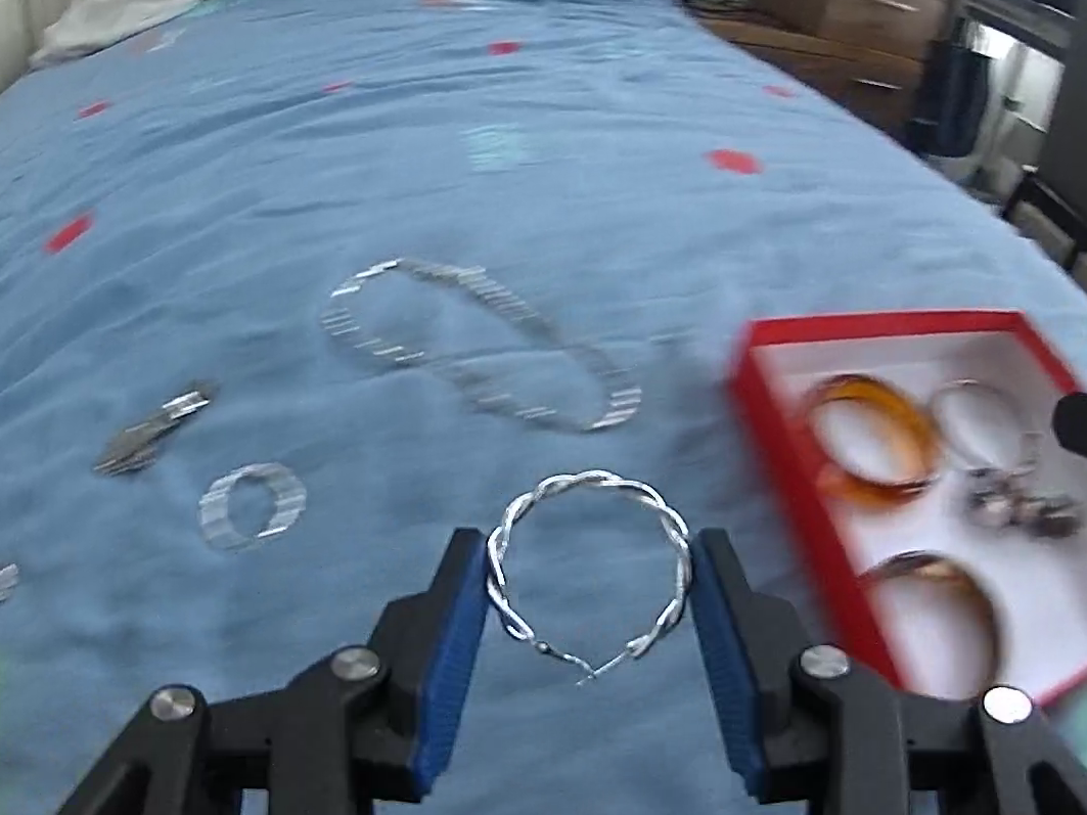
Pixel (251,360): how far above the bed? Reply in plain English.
Its height is 0.0 cm.

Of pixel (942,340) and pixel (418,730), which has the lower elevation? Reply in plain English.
Pixel (942,340) is lower.

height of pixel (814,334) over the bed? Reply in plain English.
It's 2.6 cm up.

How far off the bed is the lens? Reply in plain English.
The camera is at 20.8 cm.

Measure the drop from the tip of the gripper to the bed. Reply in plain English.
I'd estimate 9.1 cm.

